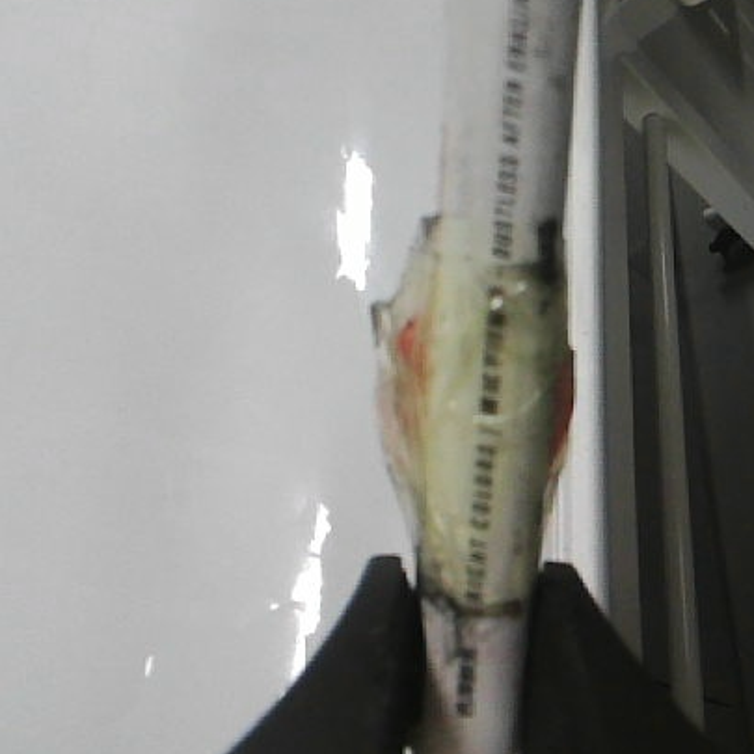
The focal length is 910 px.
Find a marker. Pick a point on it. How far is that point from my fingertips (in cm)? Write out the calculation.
Where the fingertips would meet: at (470, 627), depth ~ 11.6 cm
Marker: at (494, 386), depth ~ 10.1 cm
Ahead = object depth - fingertip depth = 10.1 - 11.6 = -1.5 cm
Right of the fingertips ~ 0.3 cm
Down from the fingertips ~ -3.1 cm
Straight-line distance = sqrt(ahead**2 + right**2 + down**2) = sqrt((-1.5)**2 + 0.3**2 + (-3.1)**2) = 3.5 cm
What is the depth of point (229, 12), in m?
0.272
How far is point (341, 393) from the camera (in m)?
0.224
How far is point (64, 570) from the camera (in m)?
0.192
